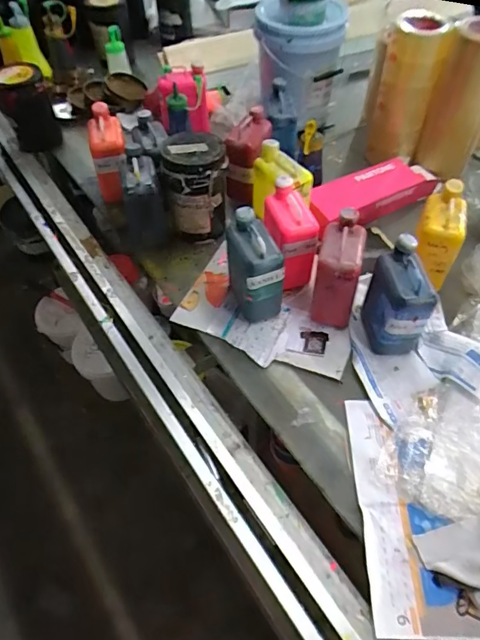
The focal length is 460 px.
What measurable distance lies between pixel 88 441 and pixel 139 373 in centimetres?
95.6

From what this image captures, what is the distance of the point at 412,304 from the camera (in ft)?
2.066

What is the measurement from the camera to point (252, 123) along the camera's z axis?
33.80 inches

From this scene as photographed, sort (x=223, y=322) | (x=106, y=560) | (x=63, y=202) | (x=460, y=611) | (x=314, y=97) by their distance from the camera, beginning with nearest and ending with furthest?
1. (x=460, y=611)
2. (x=223, y=322)
3. (x=63, y=202)
4. (x=314, y=97)
5. (x=106, y=560)

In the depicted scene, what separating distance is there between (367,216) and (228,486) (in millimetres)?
577

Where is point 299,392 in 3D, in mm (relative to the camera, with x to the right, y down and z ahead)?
(89, 109, 694)

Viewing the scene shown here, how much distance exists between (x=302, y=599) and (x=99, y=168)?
75.9 centimetres

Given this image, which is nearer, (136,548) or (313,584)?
(313,584)

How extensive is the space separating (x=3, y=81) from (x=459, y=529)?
102.7cm

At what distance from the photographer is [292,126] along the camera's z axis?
91.6cm

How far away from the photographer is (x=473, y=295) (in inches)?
31.41

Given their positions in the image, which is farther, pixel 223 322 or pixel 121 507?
pixel 121 507

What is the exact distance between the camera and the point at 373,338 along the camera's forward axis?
72.6 centimetres

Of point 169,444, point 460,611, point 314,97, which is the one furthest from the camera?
point 314,97

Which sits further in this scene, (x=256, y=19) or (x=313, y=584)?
(x=256, y=19)

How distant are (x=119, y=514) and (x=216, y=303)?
984mm

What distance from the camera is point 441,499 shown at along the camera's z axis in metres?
0.584

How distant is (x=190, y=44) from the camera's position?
1.028 meters

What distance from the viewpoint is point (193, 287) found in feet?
2.650

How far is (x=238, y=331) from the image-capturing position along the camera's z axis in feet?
2.465

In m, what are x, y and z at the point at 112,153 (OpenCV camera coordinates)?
(-0.229, -0.298, 0.830)

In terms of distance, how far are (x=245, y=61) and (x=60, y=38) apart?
0.388 meters

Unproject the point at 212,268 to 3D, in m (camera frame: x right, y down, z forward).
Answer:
(-0.051, -0.095, 0.854)
